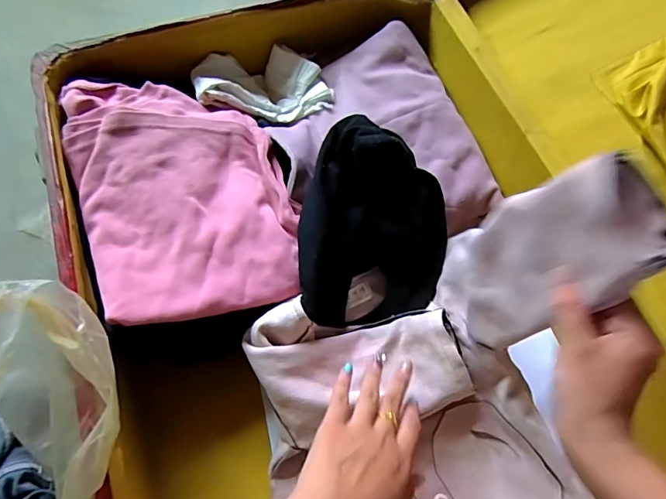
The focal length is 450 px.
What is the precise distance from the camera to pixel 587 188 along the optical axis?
11.12 inches

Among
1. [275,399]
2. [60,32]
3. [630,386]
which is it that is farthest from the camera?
[60,32]

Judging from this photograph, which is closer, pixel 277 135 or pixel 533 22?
pixel 277 135

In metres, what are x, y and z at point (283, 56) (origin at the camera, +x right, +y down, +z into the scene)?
(-0.065, -0.254, 0.586)

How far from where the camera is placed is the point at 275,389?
42.9 cm

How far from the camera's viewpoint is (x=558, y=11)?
62.4 centimetres

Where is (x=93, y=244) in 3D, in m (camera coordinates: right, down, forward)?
(-0.231, -0.004, 0.422)

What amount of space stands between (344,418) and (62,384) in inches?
8.87

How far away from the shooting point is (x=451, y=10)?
0.557m

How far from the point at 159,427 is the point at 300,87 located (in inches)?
17.03

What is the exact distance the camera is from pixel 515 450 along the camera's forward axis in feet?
1.484

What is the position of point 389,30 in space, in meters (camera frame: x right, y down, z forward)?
(0.072, -0.283, 0.580)

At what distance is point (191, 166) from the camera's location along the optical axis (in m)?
0.467

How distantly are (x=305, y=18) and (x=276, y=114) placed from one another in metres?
0.129

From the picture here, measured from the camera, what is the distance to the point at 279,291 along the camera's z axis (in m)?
0.443

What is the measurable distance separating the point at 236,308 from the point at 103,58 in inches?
13.28

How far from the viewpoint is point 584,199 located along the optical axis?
286mm

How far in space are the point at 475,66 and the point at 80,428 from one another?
0.540 metres

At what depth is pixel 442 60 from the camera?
0.590 m

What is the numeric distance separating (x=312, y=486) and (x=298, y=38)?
52.8cm

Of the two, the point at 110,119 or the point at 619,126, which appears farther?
the point at 619,126

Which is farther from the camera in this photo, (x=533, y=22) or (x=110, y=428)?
(x=533, y=22)

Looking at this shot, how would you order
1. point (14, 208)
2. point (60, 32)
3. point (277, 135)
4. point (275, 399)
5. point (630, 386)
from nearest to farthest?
point (630, 386) < point (275, 399) < point (277, 135) < point (14, 208) < point (60, 32)
